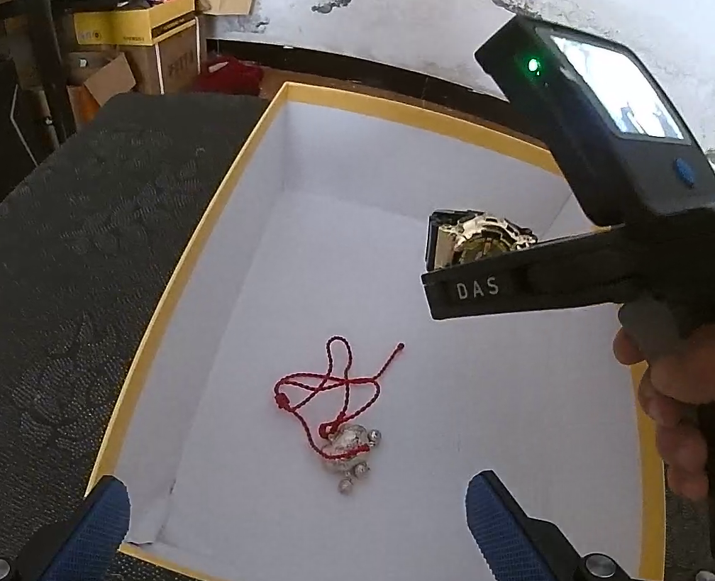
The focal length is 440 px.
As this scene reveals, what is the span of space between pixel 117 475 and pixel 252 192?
19.5 centimetres

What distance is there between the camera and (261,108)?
0.48m

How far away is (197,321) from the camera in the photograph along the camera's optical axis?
0.691 ft

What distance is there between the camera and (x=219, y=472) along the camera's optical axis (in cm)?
22.0

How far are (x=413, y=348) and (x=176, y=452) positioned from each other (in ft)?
0.56

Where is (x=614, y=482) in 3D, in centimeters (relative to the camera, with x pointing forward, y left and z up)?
(19.0, -14.4, -9.5)

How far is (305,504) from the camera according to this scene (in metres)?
0.22

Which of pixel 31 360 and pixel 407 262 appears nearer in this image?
pixel 31 360

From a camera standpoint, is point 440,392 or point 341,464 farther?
point 440,392

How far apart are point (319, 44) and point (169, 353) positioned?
1.58 metres

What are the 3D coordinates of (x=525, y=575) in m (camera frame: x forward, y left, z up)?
(0.073, -0.038, -0.058)

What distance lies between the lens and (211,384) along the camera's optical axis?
252 millimetres

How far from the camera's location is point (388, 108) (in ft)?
0.99

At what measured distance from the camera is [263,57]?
4.902 feet

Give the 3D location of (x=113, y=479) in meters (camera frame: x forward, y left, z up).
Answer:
(0.088, 0.060, -0.046)

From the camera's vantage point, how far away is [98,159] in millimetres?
374

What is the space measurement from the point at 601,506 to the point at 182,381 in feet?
0.78

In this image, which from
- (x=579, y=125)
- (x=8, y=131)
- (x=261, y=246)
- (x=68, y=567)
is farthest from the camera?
(x=8, y=131)

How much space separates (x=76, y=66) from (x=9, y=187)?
1.436 ft

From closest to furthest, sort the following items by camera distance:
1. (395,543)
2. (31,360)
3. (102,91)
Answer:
(395,543)
(31,360)
(102,91)

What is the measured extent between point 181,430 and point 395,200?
9.91 inches

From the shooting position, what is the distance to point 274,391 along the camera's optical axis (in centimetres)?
25.8

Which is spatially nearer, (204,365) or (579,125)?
(579,125)
